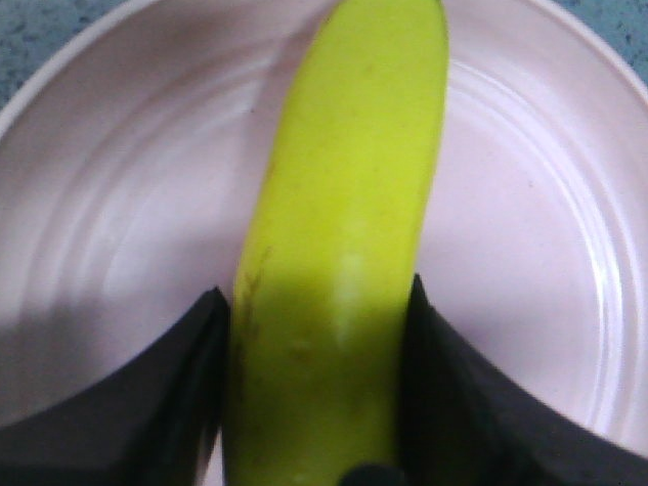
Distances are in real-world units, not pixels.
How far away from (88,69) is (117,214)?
0.112 feet

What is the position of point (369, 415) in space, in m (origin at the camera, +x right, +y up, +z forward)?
(0.009, -0.034, 0.101)

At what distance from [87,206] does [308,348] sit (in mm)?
63

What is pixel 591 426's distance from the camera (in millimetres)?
153

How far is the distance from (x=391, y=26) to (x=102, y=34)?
0.198 ft

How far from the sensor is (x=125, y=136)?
116mm

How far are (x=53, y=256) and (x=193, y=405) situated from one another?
0.176 ft

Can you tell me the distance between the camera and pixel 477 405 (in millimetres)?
80

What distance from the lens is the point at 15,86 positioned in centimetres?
12.3

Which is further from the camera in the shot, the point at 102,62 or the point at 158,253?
the point at 158,253

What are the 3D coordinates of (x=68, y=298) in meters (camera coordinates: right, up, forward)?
(-0.060, -0.013, 0.119)

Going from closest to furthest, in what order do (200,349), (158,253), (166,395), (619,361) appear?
(166,395) < (200,349) < (158,253) < (619,361)

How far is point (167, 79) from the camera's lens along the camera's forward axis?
11.5cm

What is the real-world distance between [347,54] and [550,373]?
0.110 meters

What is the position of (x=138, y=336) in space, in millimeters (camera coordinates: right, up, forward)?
(-46, -23, 127)

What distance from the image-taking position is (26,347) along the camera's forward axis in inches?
4.52

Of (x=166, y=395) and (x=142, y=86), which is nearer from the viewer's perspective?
(x=166, y=395)

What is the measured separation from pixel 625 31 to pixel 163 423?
0.177 metres

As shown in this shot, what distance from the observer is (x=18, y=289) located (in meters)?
0.112

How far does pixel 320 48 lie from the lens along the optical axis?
110 mm

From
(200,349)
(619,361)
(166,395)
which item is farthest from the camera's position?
(619,361)

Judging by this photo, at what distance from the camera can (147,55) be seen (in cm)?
11.0

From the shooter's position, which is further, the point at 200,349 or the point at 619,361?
the point at 619,361
